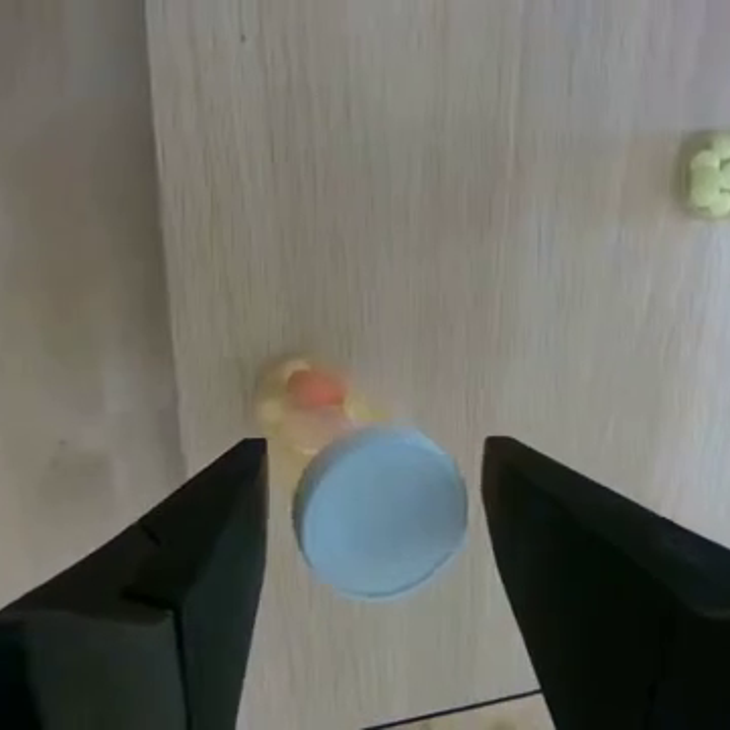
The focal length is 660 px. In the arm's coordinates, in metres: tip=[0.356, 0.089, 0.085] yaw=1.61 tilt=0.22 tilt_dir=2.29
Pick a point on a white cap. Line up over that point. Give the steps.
White cap: at (380, 514)
Where the gripper would land: (392, 472)
Error right in the image: about -0.005 m
Error up in the image: about -0.001 m
Image right, in the arm's axes = (cos(yaw), sin(yaw)) = (cos(1.61), sin(1.61)) = (-0.039, 0.999)
Image up, in the arm's axes = (-sin(yaw), cos(yaw)) = (-0.999, -0.039)
Move = error right * image right + error up * image up = -0.005 * (-0.039, 0.999) + (-0.001) * (-0.999, -0.039) = (0.001, -0.005) m
Target = tip + move = (0.356, 0.089) + (0.001, -0.005) = (0.357, 0.084) m
Distance to move = sqrt(0.001^2 + (-0.005)^2) = 0.005 m
Lined up to begin with (within 0.02 m)? 0.005 < 0.02, so yes
